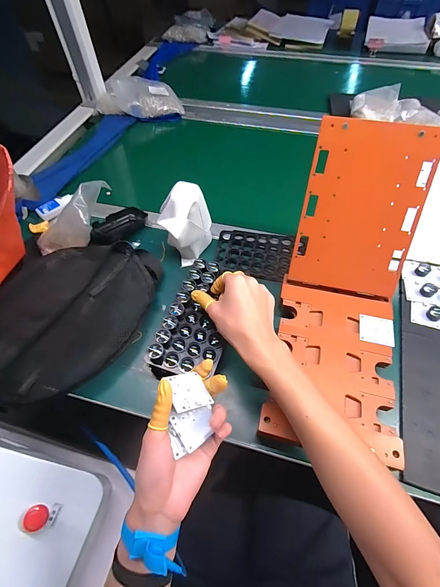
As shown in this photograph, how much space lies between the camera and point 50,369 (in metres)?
0.422

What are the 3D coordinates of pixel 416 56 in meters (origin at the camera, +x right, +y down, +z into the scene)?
(0.715, -0.860, 1.056)

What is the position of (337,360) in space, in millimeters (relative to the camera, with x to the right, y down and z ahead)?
(165, 94, 408)

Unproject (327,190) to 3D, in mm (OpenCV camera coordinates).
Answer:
(155, -149, 420)

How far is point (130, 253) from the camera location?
513 millimetres

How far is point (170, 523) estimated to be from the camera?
28.4 cm

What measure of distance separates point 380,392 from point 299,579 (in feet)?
0.946

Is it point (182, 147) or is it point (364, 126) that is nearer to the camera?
point (364, 126)

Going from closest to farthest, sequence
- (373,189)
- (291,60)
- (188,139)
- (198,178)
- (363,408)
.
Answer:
(363,408) < (373,189) < (188,139) < (198,178) < (291,60)

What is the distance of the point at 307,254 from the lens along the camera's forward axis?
0.451 metres

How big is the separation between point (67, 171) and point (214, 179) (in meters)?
0.478

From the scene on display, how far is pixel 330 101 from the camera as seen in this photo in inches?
34.90

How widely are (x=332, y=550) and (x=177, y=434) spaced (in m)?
0.317

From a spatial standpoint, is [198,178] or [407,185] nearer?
[407,185]

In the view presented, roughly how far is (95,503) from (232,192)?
0.944 m

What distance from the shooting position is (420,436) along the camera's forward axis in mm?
377

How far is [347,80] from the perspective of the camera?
111.4 centimetres

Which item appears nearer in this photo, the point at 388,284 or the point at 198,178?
the point at 388,284

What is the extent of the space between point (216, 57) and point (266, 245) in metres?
1.038

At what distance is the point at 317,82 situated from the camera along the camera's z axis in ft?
3.804

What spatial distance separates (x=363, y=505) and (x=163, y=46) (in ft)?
4.905

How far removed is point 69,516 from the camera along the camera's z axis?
16.76 inches

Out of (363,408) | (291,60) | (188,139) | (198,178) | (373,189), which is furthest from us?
(291,60)
